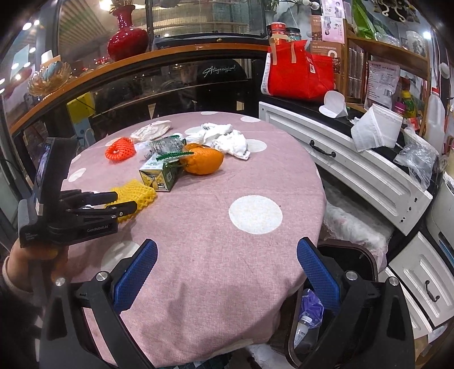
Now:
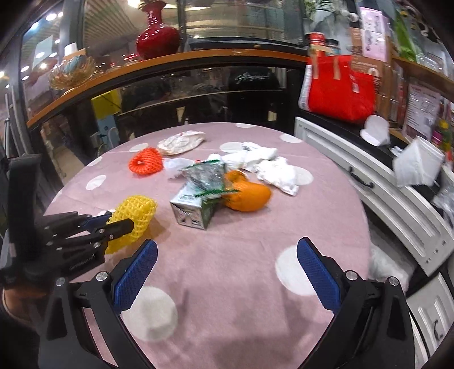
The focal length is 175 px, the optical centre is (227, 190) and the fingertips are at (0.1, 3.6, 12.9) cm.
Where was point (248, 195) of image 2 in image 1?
[202, 157]
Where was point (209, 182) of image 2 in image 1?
[169, 150]
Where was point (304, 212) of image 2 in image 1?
[257, 172]
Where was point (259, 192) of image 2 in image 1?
[212, 155]
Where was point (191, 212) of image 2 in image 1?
[156, 177]
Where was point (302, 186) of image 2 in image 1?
[256, 153]
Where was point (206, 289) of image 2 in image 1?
[169, 235]
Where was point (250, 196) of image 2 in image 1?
[203, 158]
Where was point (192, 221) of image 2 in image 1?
[158, 185]
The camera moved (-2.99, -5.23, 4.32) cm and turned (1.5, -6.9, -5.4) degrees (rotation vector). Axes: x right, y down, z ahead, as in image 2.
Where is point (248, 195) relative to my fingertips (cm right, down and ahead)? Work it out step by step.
Match in image 1: (202, 157)
Lens distortion: small
With the camera's turn undone = (202, 157) rotated by (-1.5, 6.9, 5.4) degrees = (226, 161)
Disparity in y = 161 − 195 = -34 px
Pixels from centre = 161 − 190 = -29 px
Depth = (focal length × move down − pixels from centre × move ahead) ÷ disparity = (175 × (-5.23) − (-29) × 4.32) ÷ (-34) = (-915.25 − (-125.28)) ÷ (-34) = -789.97 ÷ (-34) = 23.2 cm
Right of the camera = (x − centre x) × depth ÷ focal length = (248 − 227) × 23.2 ÷ 175 = 2.8 cm
Down from the camera = (y − centre y) × depth ÷ focal length = (195 − 190) × 23.2 ÷ 175 = 0.7 cm
From the fingertips = (right, down, depth) − fingertips = (2.8, 0.7, 23.2) − (0.1, 3.6, 12.9) = (2.7, -2.9, 10.3) cm
Between the fingers? no
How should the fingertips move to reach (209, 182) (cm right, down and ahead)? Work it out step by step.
Match in image 1: (169, 150)
Lens distortion: too large to triangulate
Depth by eye ≈ 22.0 cm
Right of the camera = (x − centre x) × depth ÷ focal length = (209 − 227) × 22.0 ÷ 175 = -2.3 cm
Down from the camera = (y − centre y) × depth ÷ focal length = (182 − 190) × 22.0 ÷ 175 = -1.0 cm
From the fingertips = (right, down, depth) − fingertips = (-2.3, -1.0, 22.0) − (0.1, 3.6, 12.9) = (-2.4, -4.6, 9.1) cm
Between the fingers? no
